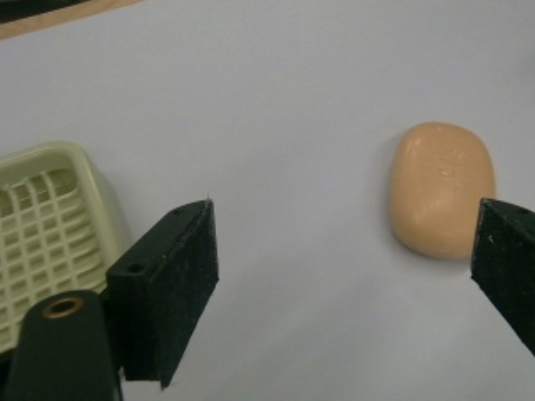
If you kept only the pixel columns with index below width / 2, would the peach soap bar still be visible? No
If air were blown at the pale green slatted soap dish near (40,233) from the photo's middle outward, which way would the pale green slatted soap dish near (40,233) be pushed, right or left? Left
